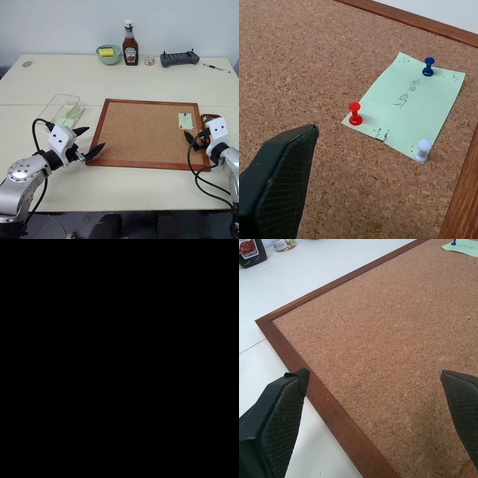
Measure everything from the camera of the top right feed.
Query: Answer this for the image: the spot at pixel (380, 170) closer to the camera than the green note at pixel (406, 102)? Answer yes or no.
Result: yes
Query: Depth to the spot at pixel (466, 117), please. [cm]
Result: 16.5 cm
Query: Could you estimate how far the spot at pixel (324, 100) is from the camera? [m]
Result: 0.170 m
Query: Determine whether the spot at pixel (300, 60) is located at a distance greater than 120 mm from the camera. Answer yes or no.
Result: yes
